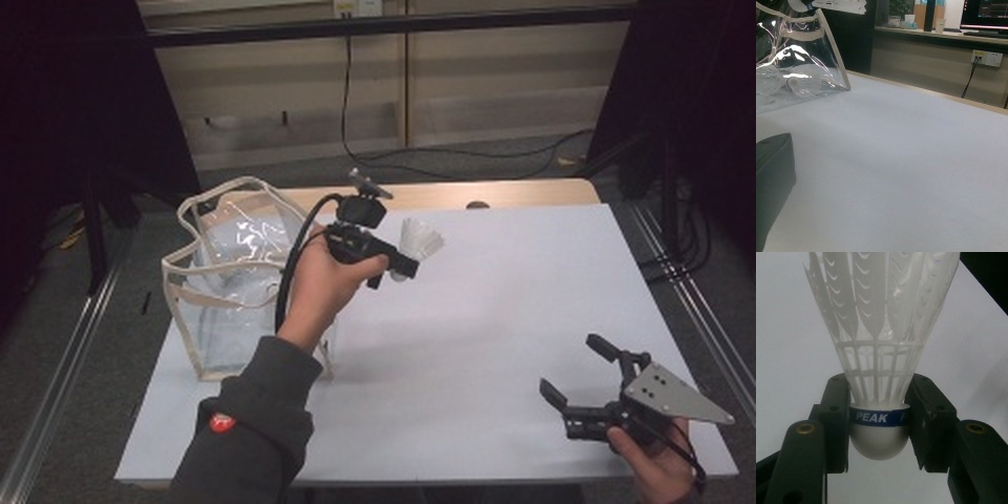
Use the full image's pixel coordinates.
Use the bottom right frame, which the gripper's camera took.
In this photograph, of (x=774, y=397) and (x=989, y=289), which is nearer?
(x=774, y=397)

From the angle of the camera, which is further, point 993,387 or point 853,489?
point 993,387

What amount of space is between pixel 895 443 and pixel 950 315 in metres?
0.345

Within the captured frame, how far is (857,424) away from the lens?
0.287ft

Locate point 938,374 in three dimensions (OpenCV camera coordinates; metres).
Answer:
(0.080, -0.005, 0.343)

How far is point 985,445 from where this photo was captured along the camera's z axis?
6.7 centimetres

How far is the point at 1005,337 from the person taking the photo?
43.3 centimetres

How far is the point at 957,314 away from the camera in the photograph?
0.398 metres

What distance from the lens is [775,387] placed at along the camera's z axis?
23.6 centimetres

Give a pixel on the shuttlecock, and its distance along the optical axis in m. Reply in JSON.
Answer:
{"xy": [880, 331], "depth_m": 0.076}

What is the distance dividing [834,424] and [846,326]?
0.034 meters

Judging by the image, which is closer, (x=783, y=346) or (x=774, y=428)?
(x=774, y=428)

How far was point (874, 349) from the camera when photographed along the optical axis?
7.9 centimetres

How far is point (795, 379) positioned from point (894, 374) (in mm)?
193

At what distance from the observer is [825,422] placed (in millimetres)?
74

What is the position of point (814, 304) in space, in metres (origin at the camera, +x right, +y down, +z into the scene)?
(-0.088, -0.096, 0.287)

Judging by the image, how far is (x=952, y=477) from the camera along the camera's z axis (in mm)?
77

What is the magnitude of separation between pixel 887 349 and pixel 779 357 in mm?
206
